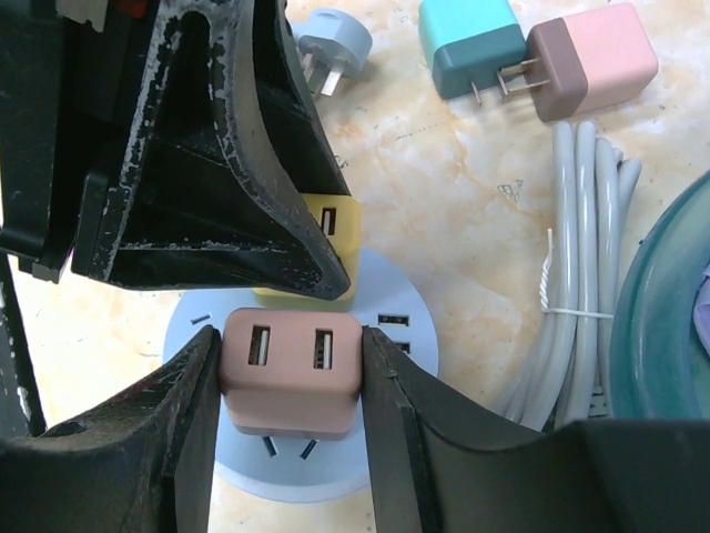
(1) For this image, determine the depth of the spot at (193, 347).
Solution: Looks like 11.7 centimeters.
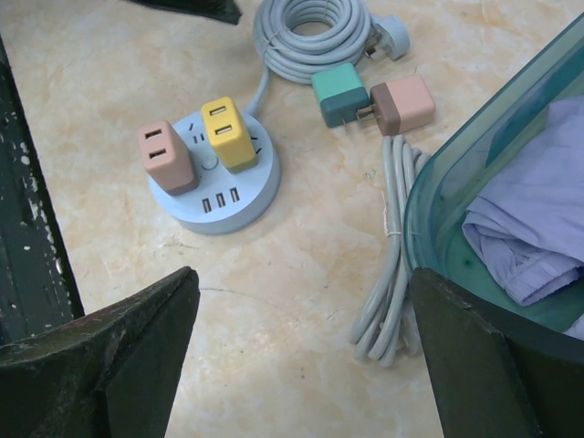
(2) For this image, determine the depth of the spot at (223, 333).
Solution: Looks like 31.2 centimeters.
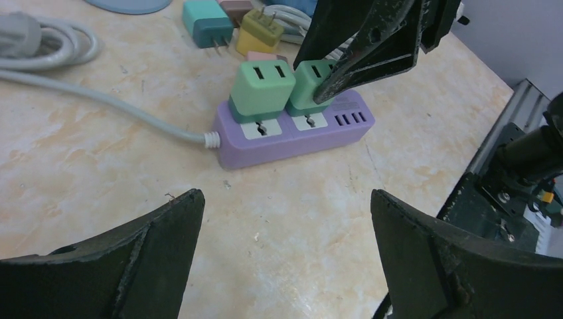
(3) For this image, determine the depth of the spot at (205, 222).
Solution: Looks like 22.6 centimeters.
